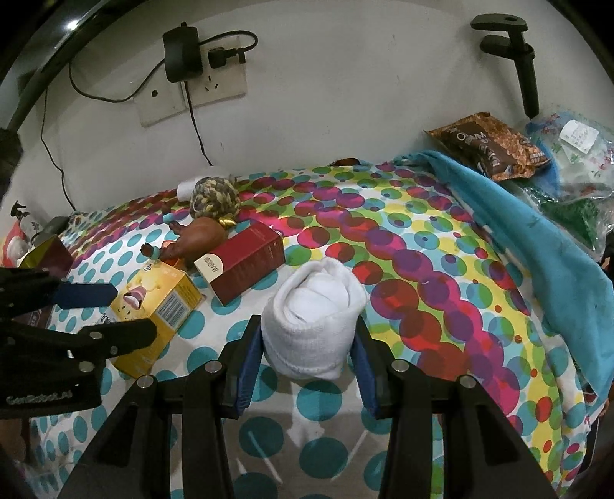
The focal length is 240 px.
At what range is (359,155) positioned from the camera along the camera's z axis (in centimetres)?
29.4

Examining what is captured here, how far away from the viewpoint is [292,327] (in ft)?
0.271

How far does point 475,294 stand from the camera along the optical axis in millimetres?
141

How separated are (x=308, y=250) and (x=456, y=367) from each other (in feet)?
0.459

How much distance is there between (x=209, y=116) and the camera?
0.250m

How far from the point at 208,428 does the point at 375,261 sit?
0.156 m

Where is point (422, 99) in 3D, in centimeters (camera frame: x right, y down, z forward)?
(15.1, -20.9, 22.7)

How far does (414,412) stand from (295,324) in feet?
0.167

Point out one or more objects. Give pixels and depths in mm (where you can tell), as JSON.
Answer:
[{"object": "rope ball", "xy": [215, 200]}, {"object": "rolled white sock", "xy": [315, 307], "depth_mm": 92}, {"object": "brown toy", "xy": [200, 238], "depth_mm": 167}, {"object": "red carton", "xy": [246, 265], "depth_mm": 157}, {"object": "blue cloth", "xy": [537, 246]}, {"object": "wall socket", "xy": [192, 88], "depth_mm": 213}]

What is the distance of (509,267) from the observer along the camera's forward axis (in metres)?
0.152

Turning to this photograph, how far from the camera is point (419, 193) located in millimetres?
237

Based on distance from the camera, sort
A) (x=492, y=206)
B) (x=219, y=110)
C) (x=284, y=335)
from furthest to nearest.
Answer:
1. (x=219, y=110)
2. (x=492, y=206)
3. (x=284, y=335)

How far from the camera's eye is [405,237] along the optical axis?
0.191 meters

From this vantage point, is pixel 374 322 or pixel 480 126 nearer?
pixel 374 322

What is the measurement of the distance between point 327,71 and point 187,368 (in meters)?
0.321

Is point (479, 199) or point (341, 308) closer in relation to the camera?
point (341, 308)

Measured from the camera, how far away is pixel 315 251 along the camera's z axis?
0.189 metres

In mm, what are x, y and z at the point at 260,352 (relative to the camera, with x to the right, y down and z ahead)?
(-21, 42, 100)
